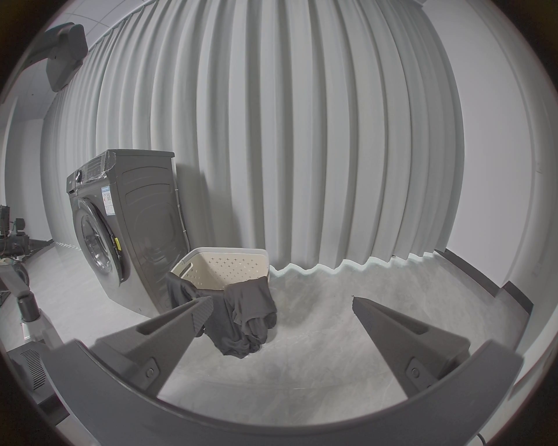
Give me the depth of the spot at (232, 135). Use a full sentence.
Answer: In camera coordinates, the spot at (232, 135) has a depth of 816 millimetres.
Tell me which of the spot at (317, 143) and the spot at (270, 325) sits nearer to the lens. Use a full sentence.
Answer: In this photo, of the spot at (317, 143) and the spot at (270, 325), the one closer to the camera is the spot at (270, 325).
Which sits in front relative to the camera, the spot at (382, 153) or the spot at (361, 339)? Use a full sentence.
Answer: Between the spot at (382, 153) and the spot at (361, 339), the one closer to the camera is the spot at (361, 339).
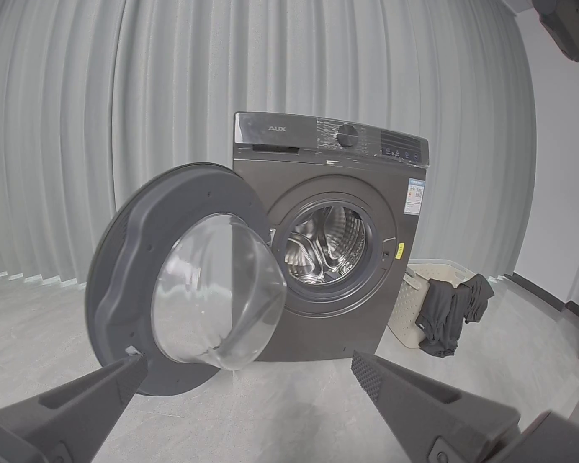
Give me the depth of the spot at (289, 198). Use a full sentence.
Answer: In camera coordinates, the spot at (289, 198) has a depth of 591 millimetres.
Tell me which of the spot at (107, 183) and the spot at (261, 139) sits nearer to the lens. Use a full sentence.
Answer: In this photo, of the spot at (107, 183) and the spot at (261, 139), the one closer to the camera is the spot at (261, 139).
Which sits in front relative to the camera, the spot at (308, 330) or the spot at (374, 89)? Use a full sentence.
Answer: Between the spot at (308, 330) and the spot at (374, 89), the one closer to the camera is the spot at (308, 330).
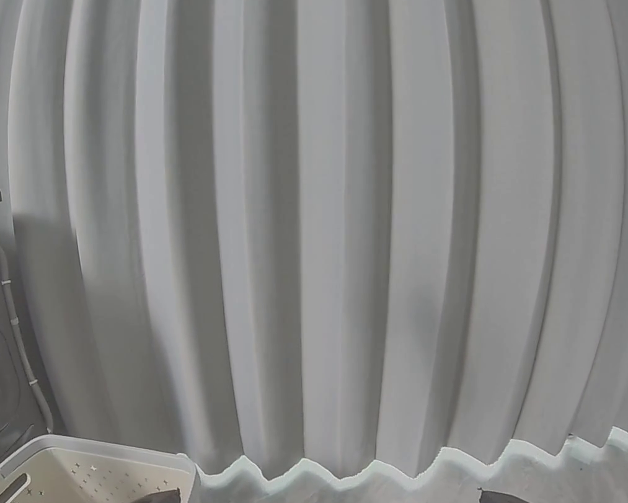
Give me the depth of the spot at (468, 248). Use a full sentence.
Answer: In camera coordinates, the spot at (468, 248) has a depth of 698 millimetres.
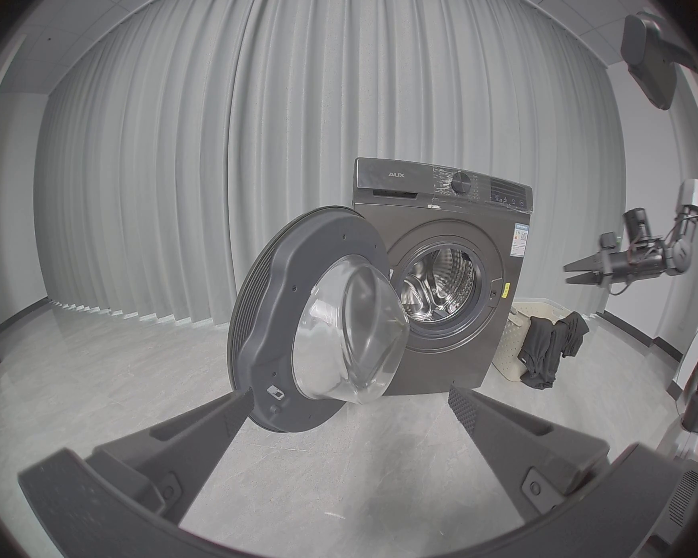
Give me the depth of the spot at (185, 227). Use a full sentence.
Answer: In camera coordinates, the spot at (185, 227) has a depth of 1011 millimetres.
